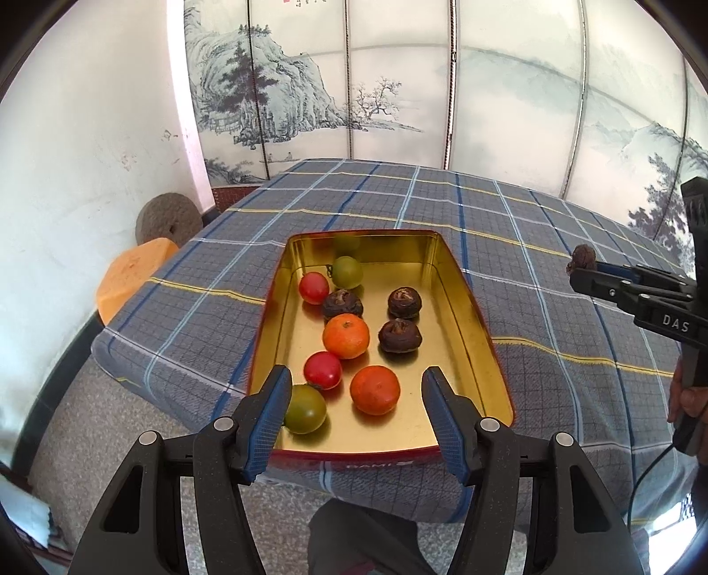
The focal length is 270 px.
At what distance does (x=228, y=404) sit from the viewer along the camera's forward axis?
0.20 m

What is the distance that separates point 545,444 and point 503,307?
240 mm

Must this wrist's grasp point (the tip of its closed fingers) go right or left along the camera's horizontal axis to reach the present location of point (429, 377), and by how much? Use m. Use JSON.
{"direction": "right", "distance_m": 0.030}

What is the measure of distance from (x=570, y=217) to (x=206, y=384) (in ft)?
2.46

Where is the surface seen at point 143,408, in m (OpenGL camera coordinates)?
(-0.843, -0.435, -0.773)

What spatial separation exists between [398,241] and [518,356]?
0.18 m

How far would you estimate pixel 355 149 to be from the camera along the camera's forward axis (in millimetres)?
1127

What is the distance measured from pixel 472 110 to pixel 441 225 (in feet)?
2.25

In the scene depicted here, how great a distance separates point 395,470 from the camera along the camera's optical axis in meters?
0.17

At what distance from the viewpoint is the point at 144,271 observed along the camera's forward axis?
631 millimetres

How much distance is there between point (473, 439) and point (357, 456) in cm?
8.6

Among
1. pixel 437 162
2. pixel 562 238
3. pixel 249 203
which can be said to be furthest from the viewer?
pixel 437 162

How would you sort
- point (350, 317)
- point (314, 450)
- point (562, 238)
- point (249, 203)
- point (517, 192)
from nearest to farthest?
1. point (314, 450)
2. point (350, 317)
3. point (562, 238)
4. point (249, 203)
5. point (517, 192)

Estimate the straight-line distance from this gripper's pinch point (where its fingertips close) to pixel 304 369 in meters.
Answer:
0.09

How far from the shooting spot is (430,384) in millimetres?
102

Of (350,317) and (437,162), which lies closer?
(350,317)

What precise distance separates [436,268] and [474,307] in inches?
4.13

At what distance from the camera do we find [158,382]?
0.21 meters

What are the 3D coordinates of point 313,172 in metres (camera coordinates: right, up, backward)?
(-0.105, 0.316, -0.620)

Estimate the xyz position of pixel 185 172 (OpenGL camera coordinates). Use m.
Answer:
(-1.088, 0.817, -1.356)

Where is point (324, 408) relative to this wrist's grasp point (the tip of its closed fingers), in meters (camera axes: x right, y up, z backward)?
(-0.022, -0.042, -0.051)

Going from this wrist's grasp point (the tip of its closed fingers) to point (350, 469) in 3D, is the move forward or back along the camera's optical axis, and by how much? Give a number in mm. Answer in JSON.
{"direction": "forward", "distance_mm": 37}

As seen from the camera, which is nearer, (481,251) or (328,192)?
(481,251)

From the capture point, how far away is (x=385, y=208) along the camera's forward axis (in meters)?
0.45

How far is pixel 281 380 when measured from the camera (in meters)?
0.10

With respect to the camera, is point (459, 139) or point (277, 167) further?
point (277, 167)

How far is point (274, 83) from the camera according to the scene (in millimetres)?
971
